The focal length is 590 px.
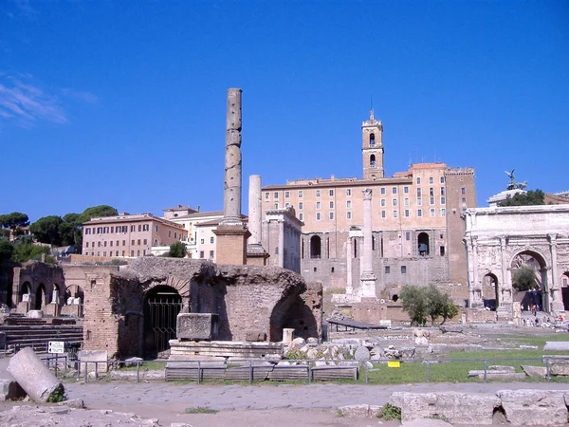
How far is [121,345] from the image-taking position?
45.1 ft

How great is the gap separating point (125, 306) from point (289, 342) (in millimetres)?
4592

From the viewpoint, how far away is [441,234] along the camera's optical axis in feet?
249

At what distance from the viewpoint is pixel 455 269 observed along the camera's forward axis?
2918 inches

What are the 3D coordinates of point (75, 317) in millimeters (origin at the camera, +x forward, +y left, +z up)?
(37969, 13378, -6644)

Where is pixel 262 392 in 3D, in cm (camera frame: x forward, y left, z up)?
(1045, 39, -315)

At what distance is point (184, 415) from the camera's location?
8.61 m

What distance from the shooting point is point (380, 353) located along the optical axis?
17266 millimetres

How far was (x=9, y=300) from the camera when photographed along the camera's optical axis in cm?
4553

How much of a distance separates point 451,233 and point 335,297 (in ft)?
64.2

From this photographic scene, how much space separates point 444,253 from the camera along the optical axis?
74938 mm

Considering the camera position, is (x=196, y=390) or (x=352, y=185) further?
(x=352, y=185)

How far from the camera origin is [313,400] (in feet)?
31.6

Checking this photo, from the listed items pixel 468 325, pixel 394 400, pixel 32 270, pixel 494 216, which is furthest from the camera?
pixel 494 216

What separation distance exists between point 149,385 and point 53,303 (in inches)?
1326

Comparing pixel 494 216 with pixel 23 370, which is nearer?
pixel 23 370

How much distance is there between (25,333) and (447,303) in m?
25.8

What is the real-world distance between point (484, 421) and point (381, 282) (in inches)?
2694

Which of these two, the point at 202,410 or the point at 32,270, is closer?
the point at 202,410

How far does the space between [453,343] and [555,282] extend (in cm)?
3104

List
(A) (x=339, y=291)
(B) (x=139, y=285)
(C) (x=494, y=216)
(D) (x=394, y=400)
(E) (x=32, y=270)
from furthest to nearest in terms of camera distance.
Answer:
(A) (x=339, y=291), (C) (x=494, y=216), (E) (x=32, y=270), (B) (x=139, y=285), (D) (x=394, y=400)

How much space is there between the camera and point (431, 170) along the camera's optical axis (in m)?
77.0

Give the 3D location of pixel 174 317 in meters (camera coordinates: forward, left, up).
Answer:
(15.55, 2.89, -2.72)
